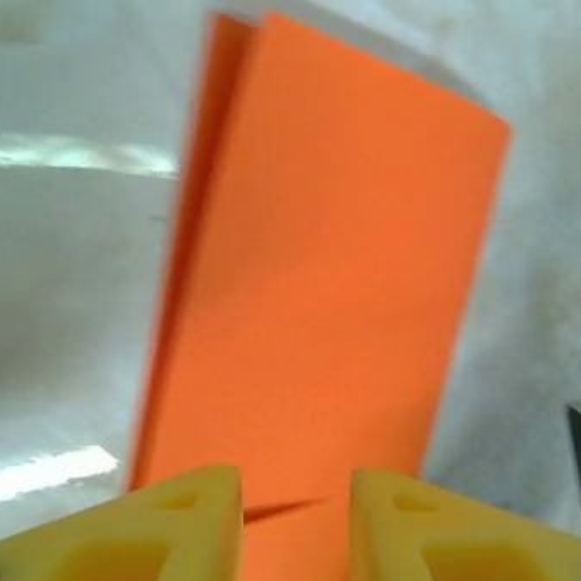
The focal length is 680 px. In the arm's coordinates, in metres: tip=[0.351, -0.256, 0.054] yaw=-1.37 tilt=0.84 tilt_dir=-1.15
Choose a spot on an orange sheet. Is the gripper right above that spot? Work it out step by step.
Orange sheet: at (340, 187)
Where the gripper would land: (142, 406)
Offset right in the picture ~ 0.047 m
Offset up in the picture ~ 0.033 m
Picture right, in the arm's axes = (cos(yaw), sin(yaw)) = (cos(-1.37), sin(-1.37)) = (0.199, -0.980)
Picture up, in the arm's axes = (-sin(yaw), cos(yaw)) = (0.980, 0.199)
Move = offset right * picture right + offset up * picture up = 0.047 * (0.199, -0.980) + 0.033 * (0.980, 0.199) = (0.042, -0.039) m
Goal = tip + move = (0.351, -0.256) + (0.042, -0.039) = (0.393, -0.295) m
Distance to move = sqrt(0.042**2 + (-0.039)**2) = 0.057 m
Lined up (within 0.02 m)? 0.057 >= 0.02, so no
